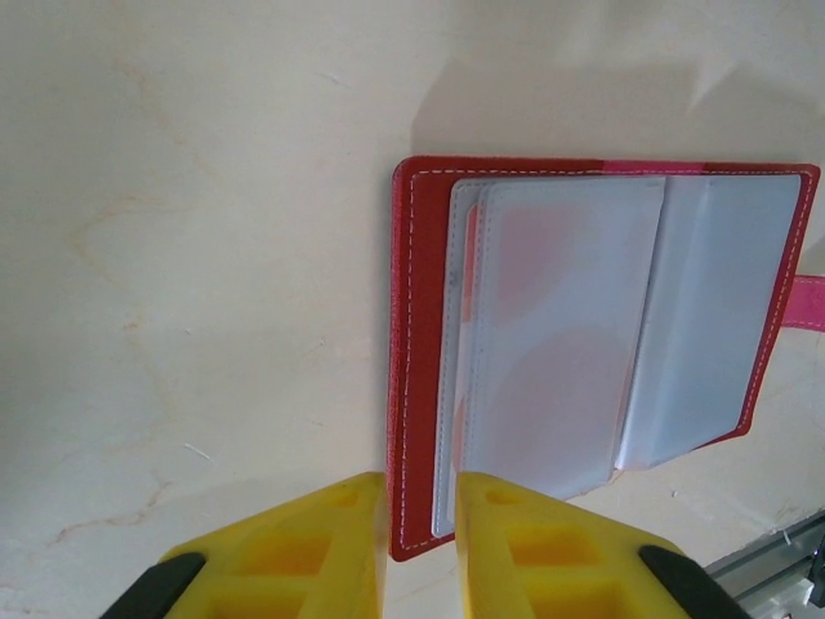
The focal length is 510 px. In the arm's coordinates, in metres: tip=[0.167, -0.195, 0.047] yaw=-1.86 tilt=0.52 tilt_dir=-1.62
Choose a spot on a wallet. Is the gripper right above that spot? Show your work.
Wallet: at (588, 306)
Going straight down, the gripper lands at: (354, 417)
Offset right in the image ≈ 0.064 m
Offset up in the image ≈ 0.019 m
Image right, in the arm's axes = (cos(yaw), sin(yaw)) = (cos(-1.86), sin(-1.86)) = (-0.285, -0.958)
Image up, in the arm's axes = (-sin(yaw), cos(yaw)) = (0.958, -0.285)
Move = offset right × image right + offset up × image up = 0.064 × (-0.285, -0.958) + 0.019 × (0.958, -0.285) = (0.000, -0.067) m
New position = tip + move = (0.167, -0.195) + (0.000, -0.067) = (0.167, -0.262) m
Distance to move = √(0.000² + (-0.067)²) = 0.067 m
Lined up (within 0.02 m)? 0.067 ≥ 0.02, so no
